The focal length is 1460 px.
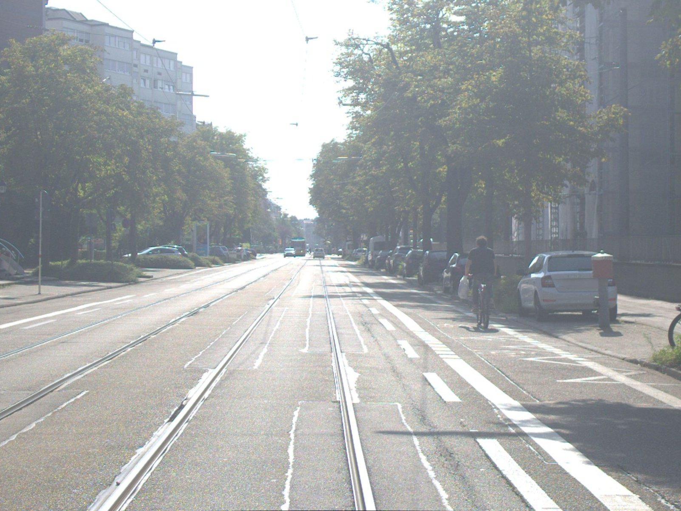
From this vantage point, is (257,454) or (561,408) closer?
(257,454)

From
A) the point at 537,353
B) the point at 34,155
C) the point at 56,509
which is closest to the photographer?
the point at 56,509

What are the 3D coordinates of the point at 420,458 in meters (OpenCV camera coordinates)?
(0.58, 1.46, 10.57)

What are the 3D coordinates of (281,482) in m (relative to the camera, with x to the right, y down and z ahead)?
(-0.38, 1.44, 9.31)

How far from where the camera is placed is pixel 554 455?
1077 centimetres

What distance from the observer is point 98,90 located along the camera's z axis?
6210 cm

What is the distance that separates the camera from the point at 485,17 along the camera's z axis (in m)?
45.1

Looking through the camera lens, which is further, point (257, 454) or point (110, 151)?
point (110, 151)

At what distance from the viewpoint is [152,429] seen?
11897 mm

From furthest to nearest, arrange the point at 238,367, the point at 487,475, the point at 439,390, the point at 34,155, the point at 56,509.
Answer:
the point at 34,155 > the point at 238,367 > the point at 439,390 > the point at 487,475 > the point at 56,509

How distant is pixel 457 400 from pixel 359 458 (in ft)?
11.4

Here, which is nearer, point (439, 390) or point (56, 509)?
point (56, 509)

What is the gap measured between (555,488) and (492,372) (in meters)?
8.41

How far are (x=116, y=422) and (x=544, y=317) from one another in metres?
20.9

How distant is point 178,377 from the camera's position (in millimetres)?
16339

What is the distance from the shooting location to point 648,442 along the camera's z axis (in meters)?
11.8

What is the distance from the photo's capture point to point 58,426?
12.2 m

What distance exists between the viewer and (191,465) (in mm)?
9969

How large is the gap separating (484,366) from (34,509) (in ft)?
34.5

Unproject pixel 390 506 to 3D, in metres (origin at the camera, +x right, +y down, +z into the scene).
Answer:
(0.29, 1.46, 8.55)

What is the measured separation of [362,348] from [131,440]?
10.00 m

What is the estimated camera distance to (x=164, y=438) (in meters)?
11.5

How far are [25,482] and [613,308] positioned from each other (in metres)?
22.4
